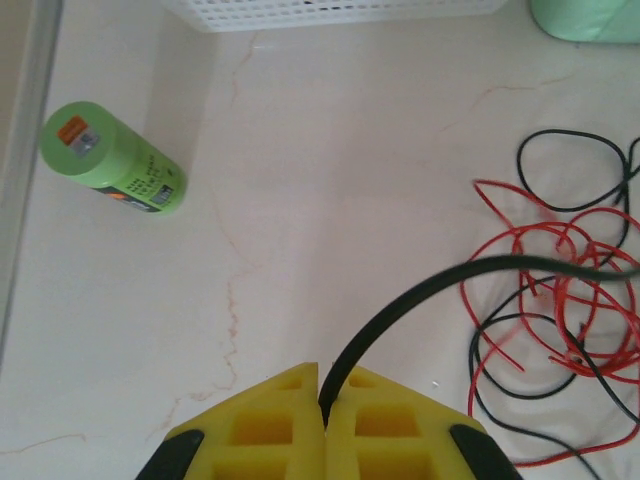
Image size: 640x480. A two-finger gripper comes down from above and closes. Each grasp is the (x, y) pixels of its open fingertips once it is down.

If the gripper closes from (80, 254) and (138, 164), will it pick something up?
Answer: No

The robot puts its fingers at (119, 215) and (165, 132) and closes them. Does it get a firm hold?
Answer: No

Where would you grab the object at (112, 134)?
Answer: [[78, 200], [134, 112]]

